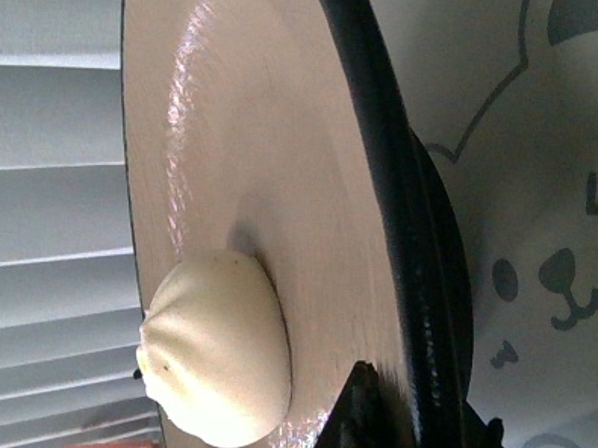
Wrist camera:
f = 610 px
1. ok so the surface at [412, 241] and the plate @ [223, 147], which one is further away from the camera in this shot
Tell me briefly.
Probably the plate @ [223, 147].
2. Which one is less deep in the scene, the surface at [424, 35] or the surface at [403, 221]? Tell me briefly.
The surface at [403, 221], I think.
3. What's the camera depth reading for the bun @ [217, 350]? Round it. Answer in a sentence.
It's 6 inches away.
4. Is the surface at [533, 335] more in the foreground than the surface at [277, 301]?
Yes.
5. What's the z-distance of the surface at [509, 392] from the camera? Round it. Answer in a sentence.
The camera is 6 inches from the surface at [509, 392].
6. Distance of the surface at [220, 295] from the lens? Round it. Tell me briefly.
Somewhere near 6 inches.
